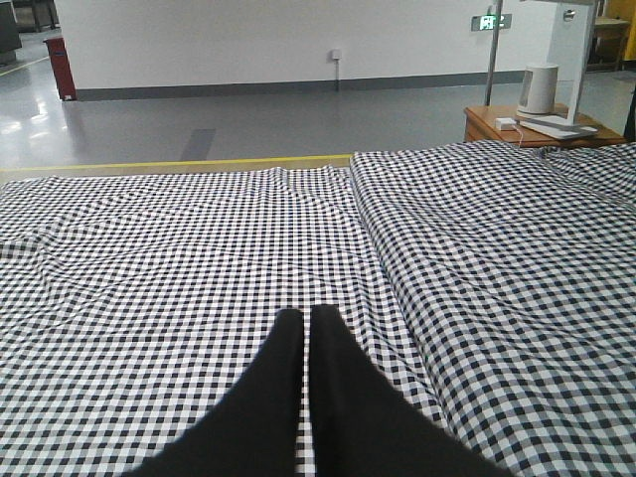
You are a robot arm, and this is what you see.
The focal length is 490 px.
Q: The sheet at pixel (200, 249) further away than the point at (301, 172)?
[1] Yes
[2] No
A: 2
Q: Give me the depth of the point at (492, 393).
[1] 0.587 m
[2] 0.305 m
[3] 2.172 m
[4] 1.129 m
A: 1
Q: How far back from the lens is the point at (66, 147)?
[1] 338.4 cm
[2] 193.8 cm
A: 1
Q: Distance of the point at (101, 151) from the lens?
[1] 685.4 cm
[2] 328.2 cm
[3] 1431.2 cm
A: 2
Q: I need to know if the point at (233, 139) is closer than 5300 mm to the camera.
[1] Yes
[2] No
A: 1
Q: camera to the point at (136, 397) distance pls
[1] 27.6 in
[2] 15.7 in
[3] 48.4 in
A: 1
